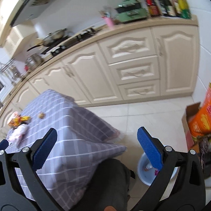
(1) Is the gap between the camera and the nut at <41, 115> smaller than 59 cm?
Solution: Yes.
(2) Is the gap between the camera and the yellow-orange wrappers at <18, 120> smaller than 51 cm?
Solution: Yes.
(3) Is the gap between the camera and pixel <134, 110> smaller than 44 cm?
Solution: No.
